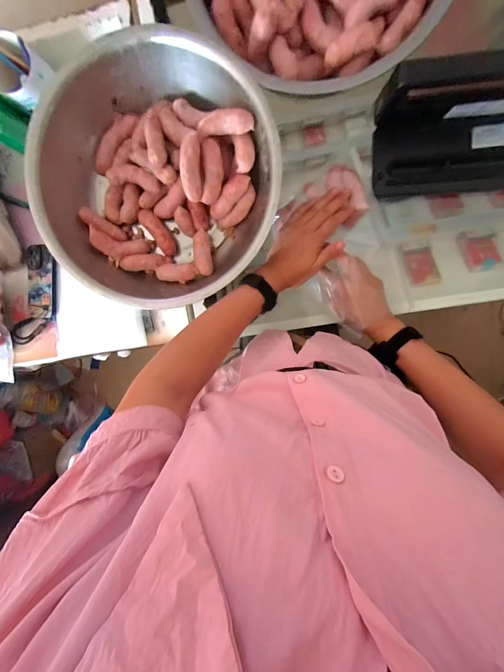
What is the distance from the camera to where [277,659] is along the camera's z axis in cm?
12.2

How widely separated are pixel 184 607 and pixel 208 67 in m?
0.579

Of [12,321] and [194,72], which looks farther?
[12,321]

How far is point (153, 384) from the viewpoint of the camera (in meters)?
0.330

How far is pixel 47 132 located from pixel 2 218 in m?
0.276

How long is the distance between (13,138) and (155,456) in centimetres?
62.3

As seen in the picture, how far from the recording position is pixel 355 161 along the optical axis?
480mm

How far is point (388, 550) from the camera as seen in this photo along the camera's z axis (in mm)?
157

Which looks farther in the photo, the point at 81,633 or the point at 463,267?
the point at 463,267

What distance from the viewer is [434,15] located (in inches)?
14.19

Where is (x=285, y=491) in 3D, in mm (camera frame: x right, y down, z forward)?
(21, 96, 180)

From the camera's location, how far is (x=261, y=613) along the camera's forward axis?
13.4 centimetres

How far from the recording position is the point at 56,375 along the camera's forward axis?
1436mm

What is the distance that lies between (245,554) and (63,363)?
1.607 metres

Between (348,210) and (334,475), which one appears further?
(348,210)

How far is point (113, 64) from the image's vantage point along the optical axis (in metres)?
0.432

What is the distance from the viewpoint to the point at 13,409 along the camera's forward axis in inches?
49.98

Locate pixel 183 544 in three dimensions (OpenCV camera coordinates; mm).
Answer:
(-36, 108, 151)

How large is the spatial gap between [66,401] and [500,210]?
178.6 cm

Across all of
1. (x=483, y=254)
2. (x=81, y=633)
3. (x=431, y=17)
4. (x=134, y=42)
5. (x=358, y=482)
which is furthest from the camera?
(x=483, y=254)

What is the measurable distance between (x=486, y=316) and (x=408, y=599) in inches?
60.68

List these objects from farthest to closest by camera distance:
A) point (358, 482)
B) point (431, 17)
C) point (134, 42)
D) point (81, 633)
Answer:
point (134, 42)
point (431, 17)
point (358, 482)
point (81, 633)

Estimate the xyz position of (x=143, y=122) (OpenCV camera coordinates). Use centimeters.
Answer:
(-17.2, -33.9, 46.1)
